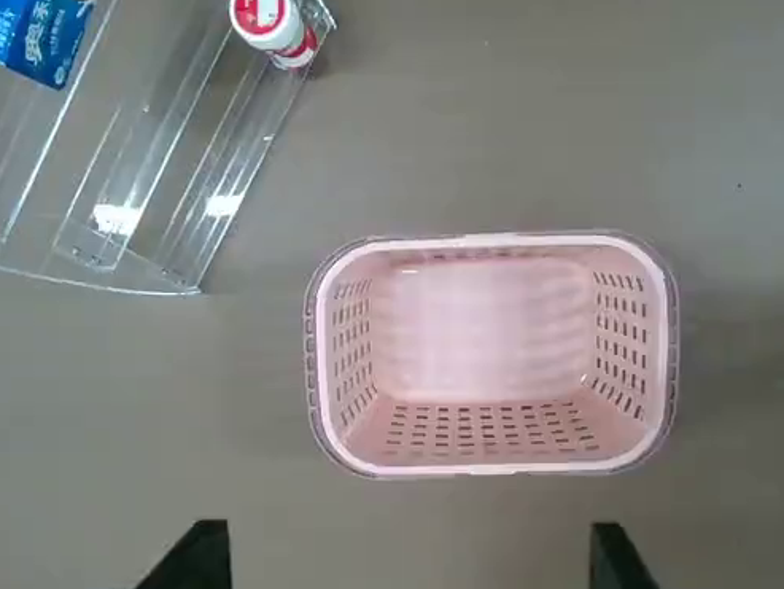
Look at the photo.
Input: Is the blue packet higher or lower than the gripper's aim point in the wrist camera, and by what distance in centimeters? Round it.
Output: Up 23 centimeters
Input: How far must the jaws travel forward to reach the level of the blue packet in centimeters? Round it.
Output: 25 centimeters
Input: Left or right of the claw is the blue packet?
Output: Left
